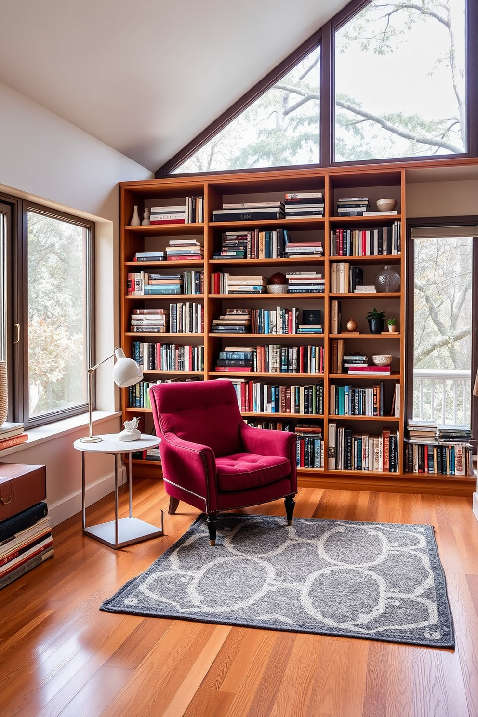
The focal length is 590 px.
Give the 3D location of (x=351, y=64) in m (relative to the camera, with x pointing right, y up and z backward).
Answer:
(0.88, 2.32, -4.61)

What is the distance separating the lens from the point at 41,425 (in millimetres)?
3900

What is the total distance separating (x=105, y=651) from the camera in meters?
2.27

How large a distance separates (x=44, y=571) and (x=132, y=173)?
3236mm

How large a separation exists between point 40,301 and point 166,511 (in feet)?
5.38

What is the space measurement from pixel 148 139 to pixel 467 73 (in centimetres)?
249

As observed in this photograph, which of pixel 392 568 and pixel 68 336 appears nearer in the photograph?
pixel 392 568

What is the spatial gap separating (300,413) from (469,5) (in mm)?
3289

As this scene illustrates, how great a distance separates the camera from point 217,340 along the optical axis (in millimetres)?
4906

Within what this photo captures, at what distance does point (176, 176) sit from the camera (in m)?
5.10

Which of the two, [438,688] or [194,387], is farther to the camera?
[194,387]

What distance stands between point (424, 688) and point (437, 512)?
2058 millimetres

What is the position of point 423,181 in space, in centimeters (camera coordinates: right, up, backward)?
(145, 139, -462)

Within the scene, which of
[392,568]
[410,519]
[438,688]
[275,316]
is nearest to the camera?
[438,688]

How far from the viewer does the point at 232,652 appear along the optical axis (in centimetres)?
227

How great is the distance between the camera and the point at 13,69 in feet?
10.7

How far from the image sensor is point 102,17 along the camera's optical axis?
3.34 m

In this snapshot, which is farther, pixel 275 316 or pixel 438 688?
pixel 275 316

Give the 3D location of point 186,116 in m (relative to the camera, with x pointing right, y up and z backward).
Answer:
(-0.42, 1.93, -4.66)

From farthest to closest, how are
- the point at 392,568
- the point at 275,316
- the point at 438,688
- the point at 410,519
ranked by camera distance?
the point at 275,316 > the point at 410,519 > the point at 392,568 > the point at 438,688

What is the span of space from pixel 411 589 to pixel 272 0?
12.3 feet

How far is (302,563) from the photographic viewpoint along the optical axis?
3.06m

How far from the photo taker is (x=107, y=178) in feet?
14.8
